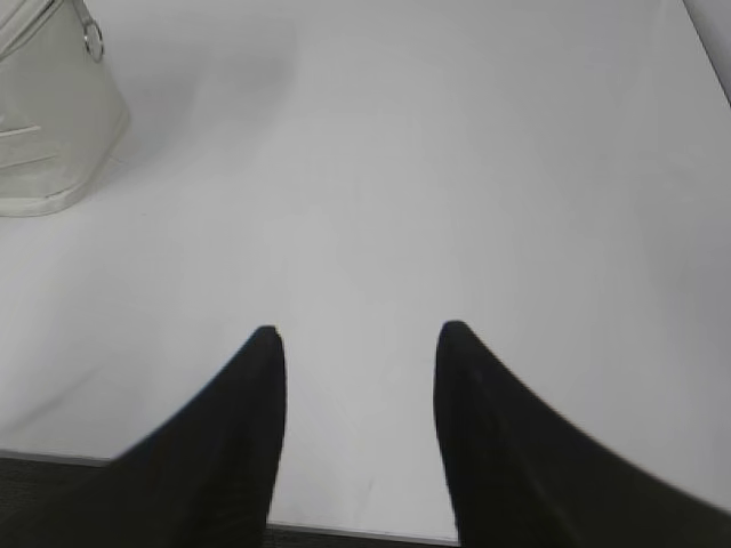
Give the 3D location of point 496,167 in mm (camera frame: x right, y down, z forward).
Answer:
(111, -74, 484)

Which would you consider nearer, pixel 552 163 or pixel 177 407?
pixel 177 407

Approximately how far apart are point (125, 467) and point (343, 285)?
336 millimetres

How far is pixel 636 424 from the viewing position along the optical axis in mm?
341

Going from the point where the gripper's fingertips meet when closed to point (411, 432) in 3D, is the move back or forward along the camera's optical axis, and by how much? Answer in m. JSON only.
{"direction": "forward", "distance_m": 0.217}

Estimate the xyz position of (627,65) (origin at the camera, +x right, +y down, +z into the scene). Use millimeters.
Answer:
(262, -189, 570)

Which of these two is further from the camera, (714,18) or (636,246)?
(714,18)

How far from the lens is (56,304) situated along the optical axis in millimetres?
397

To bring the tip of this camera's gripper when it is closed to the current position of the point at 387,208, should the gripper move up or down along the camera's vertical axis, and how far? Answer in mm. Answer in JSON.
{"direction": "up", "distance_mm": 62}

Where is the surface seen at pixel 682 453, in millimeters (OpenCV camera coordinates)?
(184, 117, 330)

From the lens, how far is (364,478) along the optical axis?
1.058ft

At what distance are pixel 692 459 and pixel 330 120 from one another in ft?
1.266

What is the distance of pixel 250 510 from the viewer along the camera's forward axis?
88 mm

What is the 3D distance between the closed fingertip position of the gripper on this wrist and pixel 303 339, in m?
0.264

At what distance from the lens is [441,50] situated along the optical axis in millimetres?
595

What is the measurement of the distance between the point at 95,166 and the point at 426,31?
0.370 m

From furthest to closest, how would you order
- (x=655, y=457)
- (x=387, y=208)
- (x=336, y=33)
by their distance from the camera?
(x=336, y=33) > (x=387, y=208) > (x=655, y=457)

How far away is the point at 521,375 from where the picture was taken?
0.362 metres

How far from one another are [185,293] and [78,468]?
12.8cm

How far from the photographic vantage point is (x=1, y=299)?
0.399 m

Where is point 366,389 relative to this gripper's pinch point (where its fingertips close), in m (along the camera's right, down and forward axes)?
(0.000, 0.061, 0.234)

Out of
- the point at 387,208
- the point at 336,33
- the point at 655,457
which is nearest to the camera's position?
the point at 655,457

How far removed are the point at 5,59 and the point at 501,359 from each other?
0.360 m

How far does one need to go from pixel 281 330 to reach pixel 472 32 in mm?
412

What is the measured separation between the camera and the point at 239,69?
0.578 metres

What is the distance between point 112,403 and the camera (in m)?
0.351

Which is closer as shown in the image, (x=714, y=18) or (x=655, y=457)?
(x=655, y=457)
